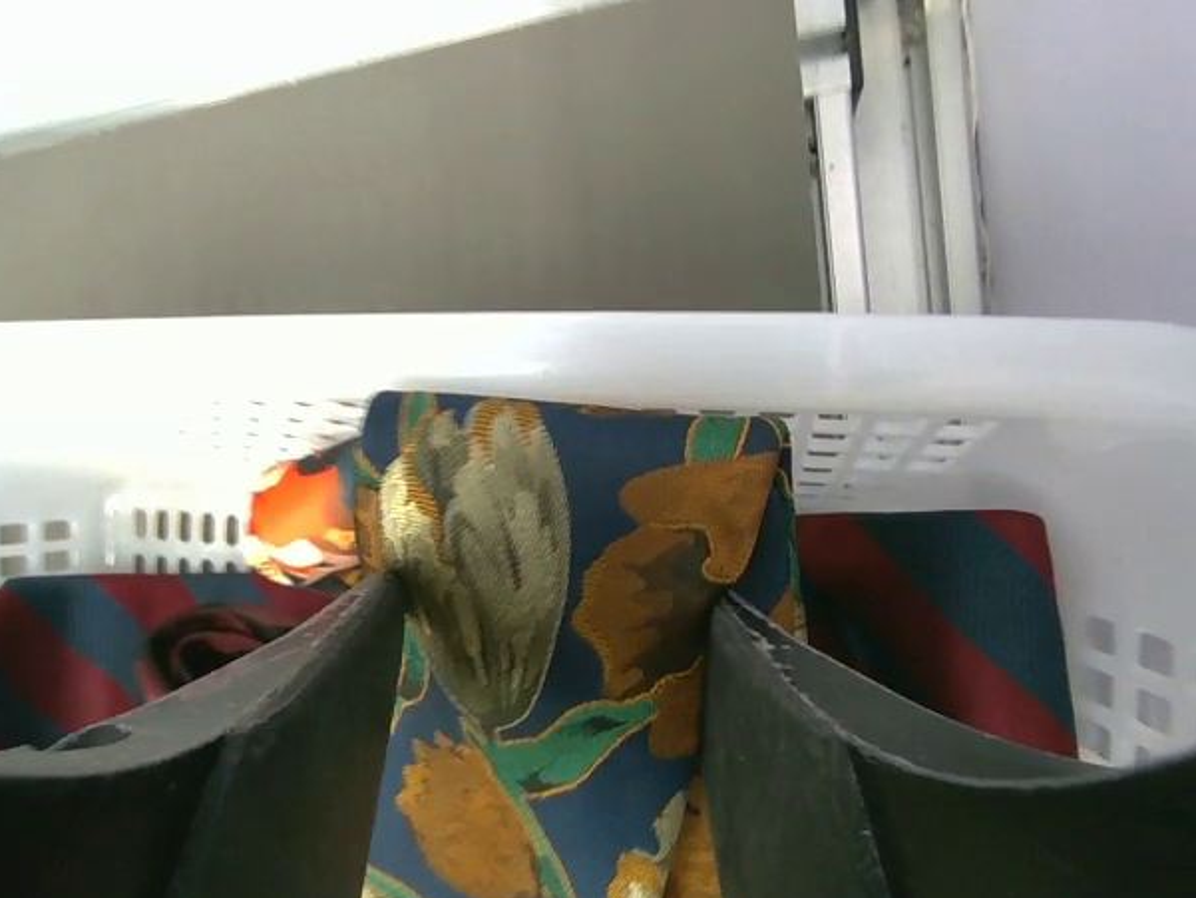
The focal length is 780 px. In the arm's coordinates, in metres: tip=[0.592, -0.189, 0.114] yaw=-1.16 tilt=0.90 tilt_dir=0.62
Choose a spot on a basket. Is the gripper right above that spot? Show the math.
Basket: pixel (152, 417)
Where the gripper would land: (541, 590)
Gap right in the picture ≈ -0.095 m
Gap up in the picture ≈ 0.035 m
Picture right, in the arm's axes = (cos(yaw), sin(yaw)) = (cos(-1.16), sin(-1.16)) = (0.399, -0.917)
Picture up, in the arm's axes = (-sin(yaw), cos(yaw)) = (0.917, 0.399)
Move = gap right × picture right + gap up × picture up = -0.095 × (0.399, -0.917) + 0.035 × (0.917, 0.399) = (-0.006, 0.101) m
New position = tip + move = (0.592, -0.189) + (-0.006, 0.101) = (0.586, -0.088) m
Length of the move = √((-0.006)² + 0.101²) = 0.101 m
Lined up (within 0.02 m)? 0.101 ≥ 0.02, so no
